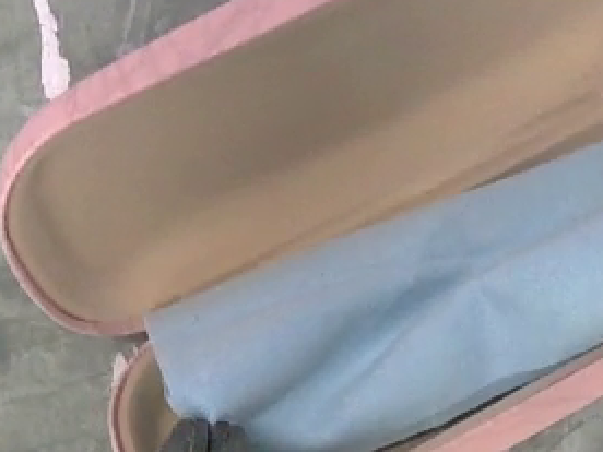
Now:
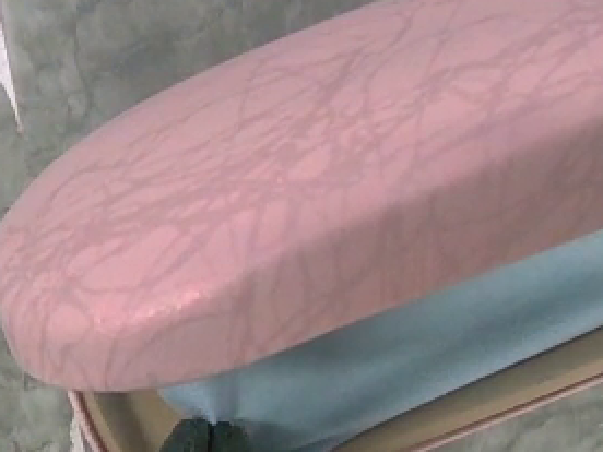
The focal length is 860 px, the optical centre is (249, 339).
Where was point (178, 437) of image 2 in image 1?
on the gripper
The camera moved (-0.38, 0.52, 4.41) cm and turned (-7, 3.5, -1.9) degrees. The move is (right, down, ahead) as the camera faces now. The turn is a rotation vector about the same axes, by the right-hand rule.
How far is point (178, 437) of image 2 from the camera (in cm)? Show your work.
In image 1: it moves with the camera, so can't triangulate
Depth ≈ 13.1 cm
